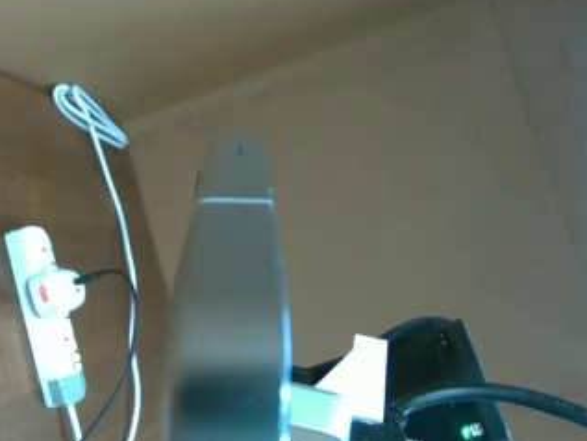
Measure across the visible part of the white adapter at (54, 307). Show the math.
True span ≈ 20.4 cm
Edges: (35, 226), (76, 401)
Apparent span = sqrt((76 - 35)^2 + (401 - 226)^2) = 180 px
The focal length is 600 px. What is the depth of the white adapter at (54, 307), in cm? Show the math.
Depth = focal length * true span / apparent span = 600 * 20.4 / 180 = 68.0 cm
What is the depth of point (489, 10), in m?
0.916
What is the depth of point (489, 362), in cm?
91.1
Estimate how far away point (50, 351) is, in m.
0.662
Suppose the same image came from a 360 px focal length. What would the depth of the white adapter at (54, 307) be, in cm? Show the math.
Depth = focal length * true span / apparent span = 360 * 20.4 / 180 = 40.8 cm
